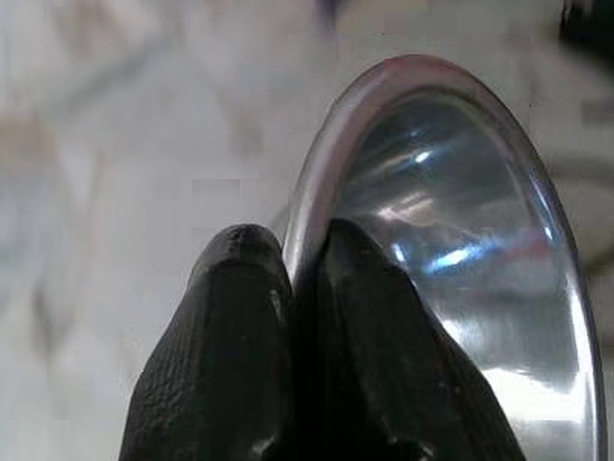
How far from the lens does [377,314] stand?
0.232 feet

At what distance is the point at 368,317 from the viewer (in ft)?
0.230

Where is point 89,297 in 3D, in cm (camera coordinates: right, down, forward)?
(-31.8, 9.9, 88.2)

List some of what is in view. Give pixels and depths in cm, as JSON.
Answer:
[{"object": "shiny steel bowl", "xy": [466, 294], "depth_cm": 17.3}]

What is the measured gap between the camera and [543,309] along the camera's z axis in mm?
177

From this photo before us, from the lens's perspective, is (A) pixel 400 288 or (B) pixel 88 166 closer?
(A) pixel 400 288

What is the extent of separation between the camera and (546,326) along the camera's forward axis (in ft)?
0.578

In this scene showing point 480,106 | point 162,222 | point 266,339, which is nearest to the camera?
point 266,339

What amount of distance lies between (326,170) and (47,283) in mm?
882

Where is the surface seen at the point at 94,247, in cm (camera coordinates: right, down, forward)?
(-32.8, 2.7, 92.6)

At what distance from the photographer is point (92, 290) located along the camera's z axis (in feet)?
2.918

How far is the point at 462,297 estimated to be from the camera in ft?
0.567

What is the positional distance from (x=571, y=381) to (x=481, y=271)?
0.121ft

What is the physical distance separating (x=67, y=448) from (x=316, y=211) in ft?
2.641

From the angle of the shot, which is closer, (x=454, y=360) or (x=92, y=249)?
(x=454, y=360)

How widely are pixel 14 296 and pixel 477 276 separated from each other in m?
0.842

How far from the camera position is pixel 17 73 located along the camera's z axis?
1112 mm

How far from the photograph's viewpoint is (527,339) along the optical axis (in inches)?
6.92
